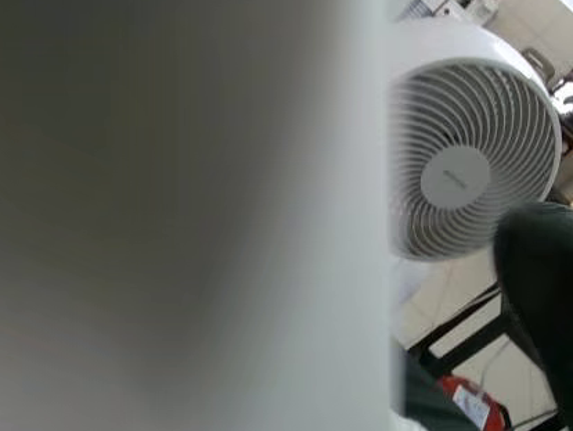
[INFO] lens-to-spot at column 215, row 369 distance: 11.4 cm
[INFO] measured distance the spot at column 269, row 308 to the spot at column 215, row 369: 1.7 cm
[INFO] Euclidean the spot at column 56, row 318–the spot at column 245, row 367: 3.9 cm
